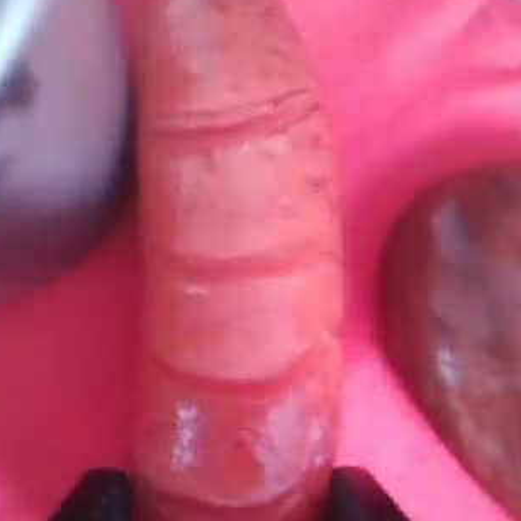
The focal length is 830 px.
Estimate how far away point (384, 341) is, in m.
0.124
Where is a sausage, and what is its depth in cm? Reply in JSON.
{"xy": [236, 177], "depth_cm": 9.9}
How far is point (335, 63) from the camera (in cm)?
12.9
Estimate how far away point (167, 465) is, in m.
0.102
